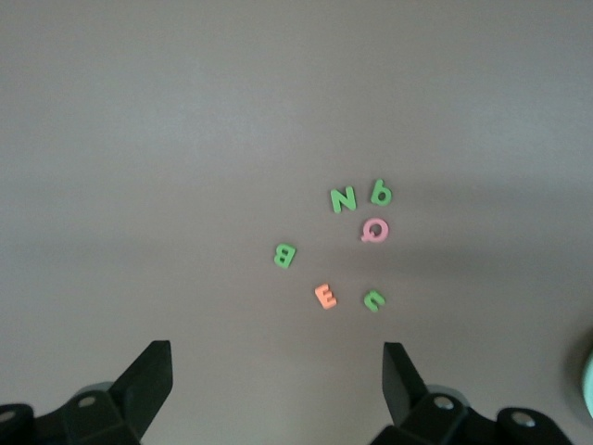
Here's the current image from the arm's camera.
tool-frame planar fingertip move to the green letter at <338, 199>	62 millimetres to the right; 70 millimetres up
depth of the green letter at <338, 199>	484 millimetres
